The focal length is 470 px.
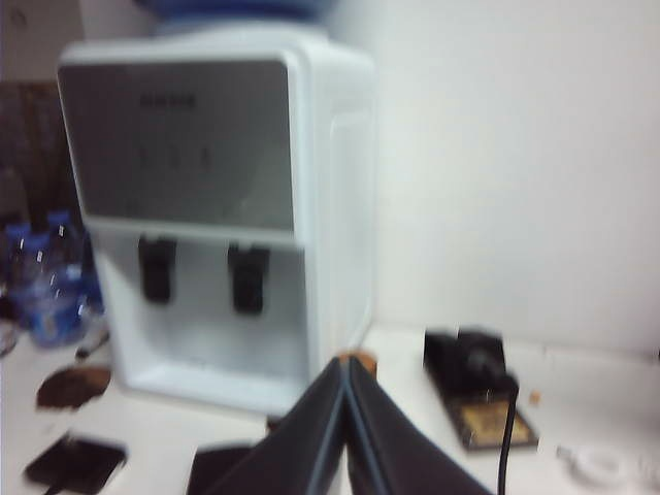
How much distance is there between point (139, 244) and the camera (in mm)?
479

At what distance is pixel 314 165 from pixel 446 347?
25.2 cm

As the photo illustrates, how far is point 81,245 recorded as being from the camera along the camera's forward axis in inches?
27.51

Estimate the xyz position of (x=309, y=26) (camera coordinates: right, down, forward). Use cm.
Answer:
(-2.7, -22.5, 48.2)

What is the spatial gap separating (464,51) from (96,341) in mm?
613

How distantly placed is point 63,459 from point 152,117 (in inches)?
12.47

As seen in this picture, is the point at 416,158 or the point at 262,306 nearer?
the point at 262,306

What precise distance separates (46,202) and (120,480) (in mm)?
1662

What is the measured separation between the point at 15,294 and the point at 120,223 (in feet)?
0.978

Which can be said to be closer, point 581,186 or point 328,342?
point 328,342

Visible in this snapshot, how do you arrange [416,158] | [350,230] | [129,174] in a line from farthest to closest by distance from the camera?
[416,158], [350,230], [129,174]

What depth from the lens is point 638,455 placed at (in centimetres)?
44.1

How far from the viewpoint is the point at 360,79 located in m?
0.504

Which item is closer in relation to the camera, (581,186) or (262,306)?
(262,306)

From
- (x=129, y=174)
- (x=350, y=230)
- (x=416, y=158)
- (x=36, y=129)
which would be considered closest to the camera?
(x=129, y=174)

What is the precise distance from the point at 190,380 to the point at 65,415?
0.438ft

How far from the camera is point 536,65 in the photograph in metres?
0.530

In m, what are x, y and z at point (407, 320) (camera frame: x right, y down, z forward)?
(0.105, 0.108, 0.684)

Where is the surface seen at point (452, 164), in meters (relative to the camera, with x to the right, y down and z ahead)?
(0.146, -0.103, 0.591)

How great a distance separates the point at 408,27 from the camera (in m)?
0.550

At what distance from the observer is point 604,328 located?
0.614 m

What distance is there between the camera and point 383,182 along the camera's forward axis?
621 mm

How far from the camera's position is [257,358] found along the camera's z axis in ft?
1.738
